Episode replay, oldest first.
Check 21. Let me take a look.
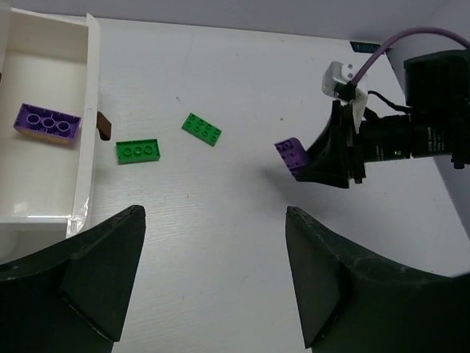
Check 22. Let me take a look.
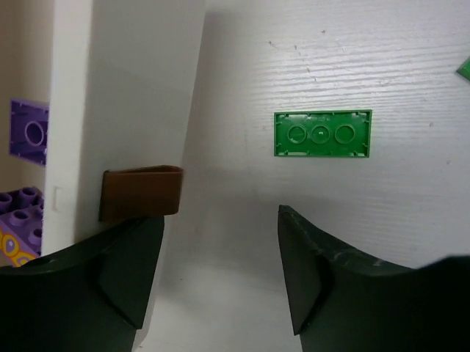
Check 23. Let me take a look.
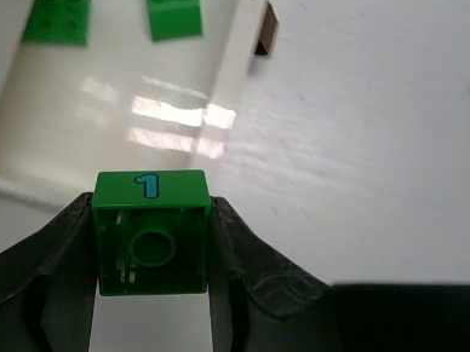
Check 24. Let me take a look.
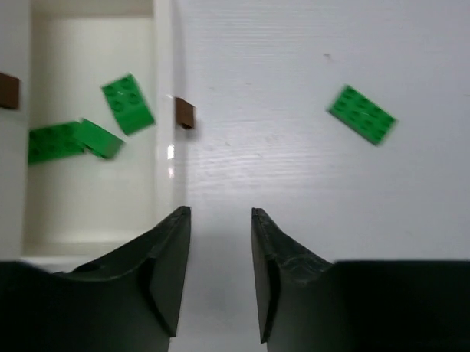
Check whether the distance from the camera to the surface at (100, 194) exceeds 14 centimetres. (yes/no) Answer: Yes
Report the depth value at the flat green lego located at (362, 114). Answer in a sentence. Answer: Seen from the camera, the flat green lego located at (362, 114) lies at a depth of 30.6 centimetres.
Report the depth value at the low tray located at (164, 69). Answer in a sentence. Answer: The low tray located at (164, 69) sits 23.4 centimetres from the camera.
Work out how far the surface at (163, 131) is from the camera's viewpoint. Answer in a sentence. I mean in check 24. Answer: Relative to the camera, the surface at (163, 131) sits at a depth of 23.0 centimetres.
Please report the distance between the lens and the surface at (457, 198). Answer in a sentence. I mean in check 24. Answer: The camera sees the surface at (457, 198) at a depth of 31.1 centimetres.
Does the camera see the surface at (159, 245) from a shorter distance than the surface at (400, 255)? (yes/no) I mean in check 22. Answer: Yes
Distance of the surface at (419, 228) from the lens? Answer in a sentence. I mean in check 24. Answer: The surface at (419, 228) appears at a camera distance of 30.7 centimetres.
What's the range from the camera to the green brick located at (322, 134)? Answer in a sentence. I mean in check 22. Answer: The distance from the camera to the green brick located at (322, 134) is 20.1 centimetres.
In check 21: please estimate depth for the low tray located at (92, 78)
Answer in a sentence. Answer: The distance from the camera to the low tray located at (92, 78) is 34.4 centimetres.
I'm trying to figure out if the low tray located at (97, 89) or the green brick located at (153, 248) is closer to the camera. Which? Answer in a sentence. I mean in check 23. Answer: For the low tray located at (97, 89) versus the green brick located at (153, 248), closer to the camera is the green brick.
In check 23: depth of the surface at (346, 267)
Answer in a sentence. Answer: Seen from the camera, the surface at (346, 267) lies at a depth of 30.7 centimetres.
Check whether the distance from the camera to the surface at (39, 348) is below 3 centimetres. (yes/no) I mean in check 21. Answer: No
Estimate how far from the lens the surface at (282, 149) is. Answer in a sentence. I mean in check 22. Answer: The z-distance from the camera to the surface at (282, 149) is 21.4 centimetres.
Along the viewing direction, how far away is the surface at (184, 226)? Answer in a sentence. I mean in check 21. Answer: The surface at (184, 226) appears at a camera distance of 47.9 centimetres.
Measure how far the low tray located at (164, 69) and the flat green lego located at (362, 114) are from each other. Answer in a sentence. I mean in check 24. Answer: The estimated distance from the flat green lego located at (362, 114) to the low tray located at (164, 69) is 19.8 centimetres.
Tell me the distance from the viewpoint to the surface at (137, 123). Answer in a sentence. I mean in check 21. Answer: The photo places the surface at (137, 123) at a depth of 50.9 centimetres.
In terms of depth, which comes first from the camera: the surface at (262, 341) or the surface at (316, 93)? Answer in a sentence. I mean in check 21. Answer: Between the surface at (316, 93) and the surface at (262, 341), the nearer to the camera turns out to be the surface at (262, 341).
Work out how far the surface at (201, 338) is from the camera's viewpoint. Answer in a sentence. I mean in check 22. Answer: The distance from the camera to the surface at (201, 338) is 27.4 centimetres.
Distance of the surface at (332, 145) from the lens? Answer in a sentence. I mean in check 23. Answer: The surface at (332, 145) appears at a camera distance of 30.9 centimetres.
